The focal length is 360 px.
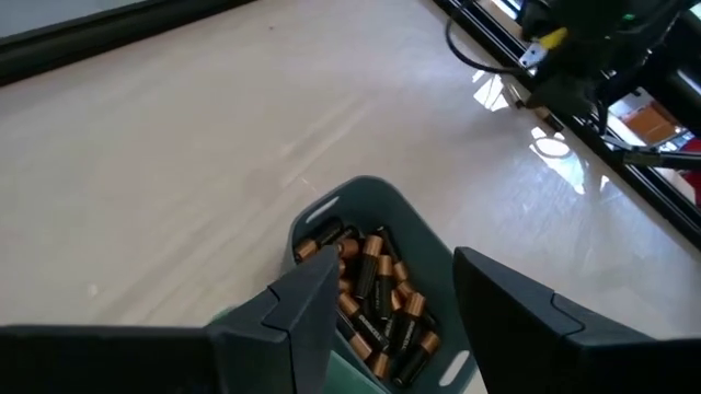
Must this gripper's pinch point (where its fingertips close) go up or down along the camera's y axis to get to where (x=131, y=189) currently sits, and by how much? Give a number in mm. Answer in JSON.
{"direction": "up", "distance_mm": 27}

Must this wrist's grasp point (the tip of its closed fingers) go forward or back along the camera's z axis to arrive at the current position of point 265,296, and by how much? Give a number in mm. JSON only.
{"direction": "back", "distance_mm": 37}

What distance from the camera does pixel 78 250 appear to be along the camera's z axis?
0.222m

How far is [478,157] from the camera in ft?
1.429

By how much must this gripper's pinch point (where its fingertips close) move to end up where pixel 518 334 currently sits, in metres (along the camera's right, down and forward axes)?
(0.021, 0.006, -0.042)

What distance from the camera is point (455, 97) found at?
47.3cm

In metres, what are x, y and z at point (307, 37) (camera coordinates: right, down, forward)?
(-0.053, -0.187, 0.404)

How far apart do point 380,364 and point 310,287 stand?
0.197 metres

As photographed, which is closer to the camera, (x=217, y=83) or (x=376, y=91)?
(x=217, y=83)

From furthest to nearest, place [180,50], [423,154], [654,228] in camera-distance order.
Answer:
1. [654,228]
2. [423,154]
3. [180,50]

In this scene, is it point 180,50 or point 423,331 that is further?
point 180,50

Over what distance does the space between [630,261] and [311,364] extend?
0.551 m

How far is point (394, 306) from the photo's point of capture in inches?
10.79

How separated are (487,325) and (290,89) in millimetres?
325

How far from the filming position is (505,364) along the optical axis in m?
0.073

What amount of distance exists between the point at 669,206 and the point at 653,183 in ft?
0.139

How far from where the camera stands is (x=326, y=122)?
358 millimetres

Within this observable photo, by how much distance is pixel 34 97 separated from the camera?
0.252 meters

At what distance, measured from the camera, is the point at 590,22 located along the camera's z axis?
0.353 metres

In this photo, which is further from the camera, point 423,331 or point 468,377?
point 423,331

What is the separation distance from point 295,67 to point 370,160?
0.129 metres

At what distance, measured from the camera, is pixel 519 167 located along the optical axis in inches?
18.16

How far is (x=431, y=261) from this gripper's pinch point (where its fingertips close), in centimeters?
17.9

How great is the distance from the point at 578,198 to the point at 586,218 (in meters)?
0.030

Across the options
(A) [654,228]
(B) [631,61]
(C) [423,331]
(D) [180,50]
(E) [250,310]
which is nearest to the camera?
(E) [250,310]

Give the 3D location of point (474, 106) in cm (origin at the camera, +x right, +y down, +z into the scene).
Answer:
(16.5, -12.9, 48.4)

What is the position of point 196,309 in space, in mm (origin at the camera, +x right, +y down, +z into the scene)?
(-105, 72, 235)
